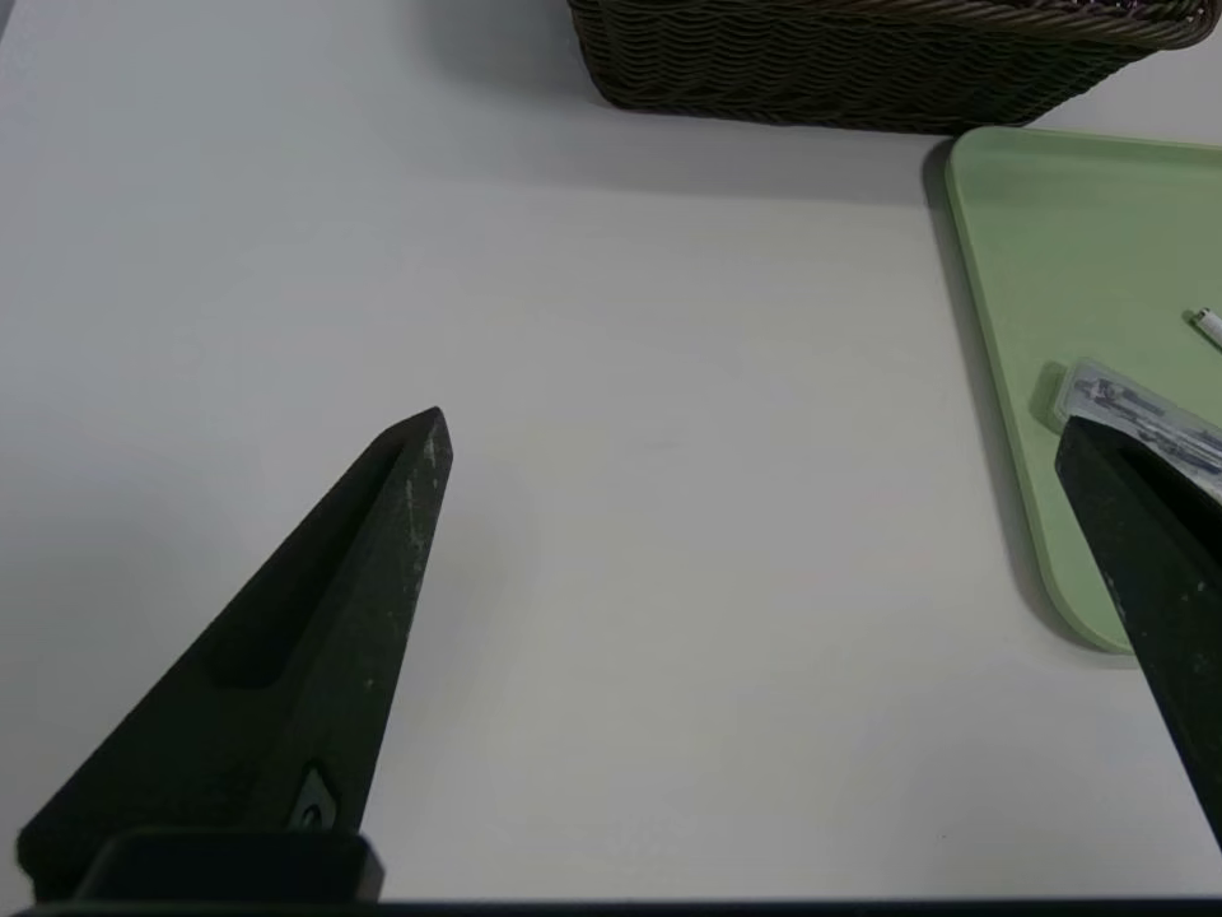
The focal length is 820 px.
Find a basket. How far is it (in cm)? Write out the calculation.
Position in the image: (884, 65)
Edge pixels: (587, 66), (1122, 66)
Apparent span = 1122 - 587 = 535 px
Physical span: about 23.8 cm
Depth = focal length * physical span / apparent span = 820 * 23.8 / 535 = 36.5 cm
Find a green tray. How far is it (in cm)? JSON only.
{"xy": [1122, 231], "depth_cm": 41.4}
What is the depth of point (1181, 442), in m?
0.350
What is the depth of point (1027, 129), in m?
0.415
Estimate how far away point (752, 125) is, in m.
0.404
